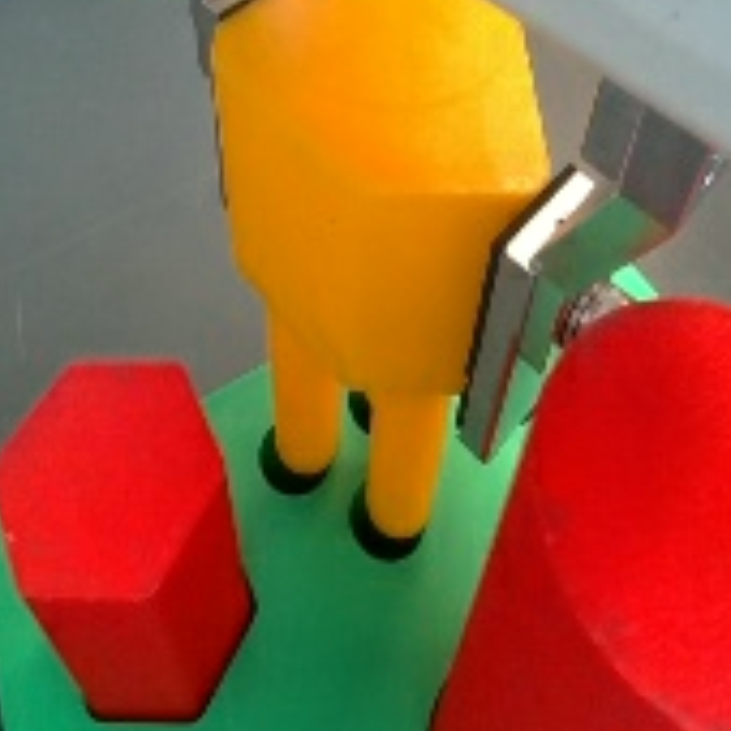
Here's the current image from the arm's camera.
> Which sits in front relative to the camera, pixel (629,660) or pixel (144,178)?
Pixel (629,660)
> I need the actual distance from pixel (131,703) to pixel (629,660), not the on-screen one. Give it in cm.
~12.7 cm
> Is pixel (526,393) less than 9 cm out from the lens? Reply YES or NO.
NO
> Nearer to camera: pixel (591,208), or pixel (131,703)?
Pixel (591,208)
> distance camera pixel (96,505)
Give it in cm.
~13.6 cm
> What's the distance between pixel (36,217) and pixel (526,393)? Give it in cm.
~27.6 cm
